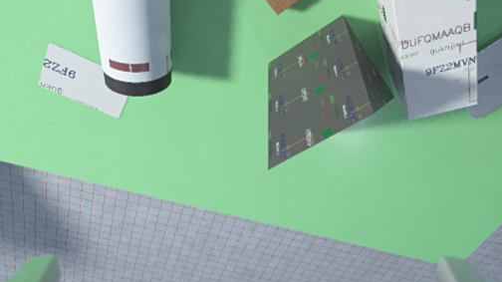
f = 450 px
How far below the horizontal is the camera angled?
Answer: ~52°
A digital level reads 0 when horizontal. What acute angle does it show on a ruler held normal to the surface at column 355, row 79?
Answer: ~0°
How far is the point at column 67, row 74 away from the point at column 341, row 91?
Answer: ~28.7 cm
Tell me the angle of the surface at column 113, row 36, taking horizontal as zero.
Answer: ~20°
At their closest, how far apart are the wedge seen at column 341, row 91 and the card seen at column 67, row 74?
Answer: ~14.0 cm
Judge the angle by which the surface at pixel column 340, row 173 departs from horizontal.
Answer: ~0°
